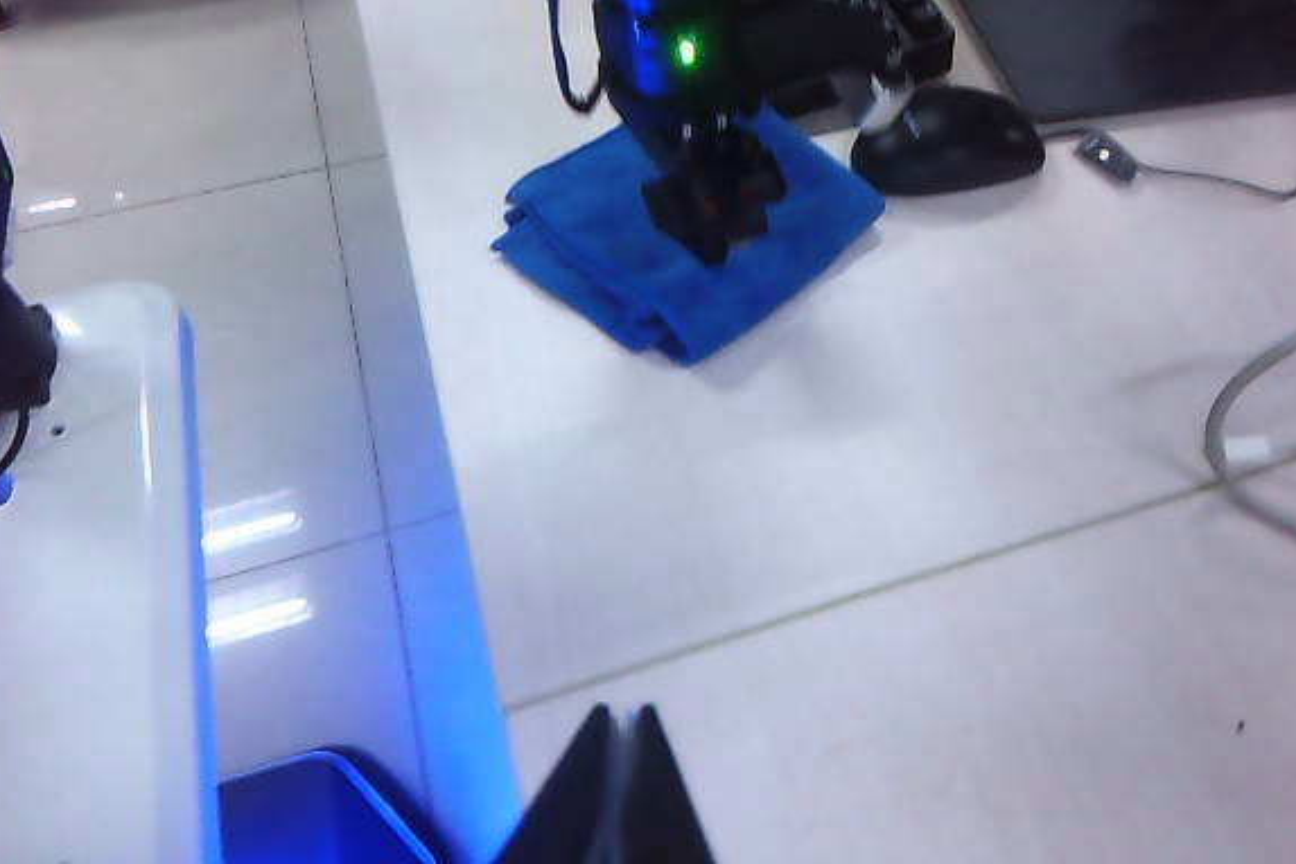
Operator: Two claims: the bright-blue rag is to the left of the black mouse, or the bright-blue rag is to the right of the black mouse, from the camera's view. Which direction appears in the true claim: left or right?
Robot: left
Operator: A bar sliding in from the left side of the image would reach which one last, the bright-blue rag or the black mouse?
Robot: the black mouse
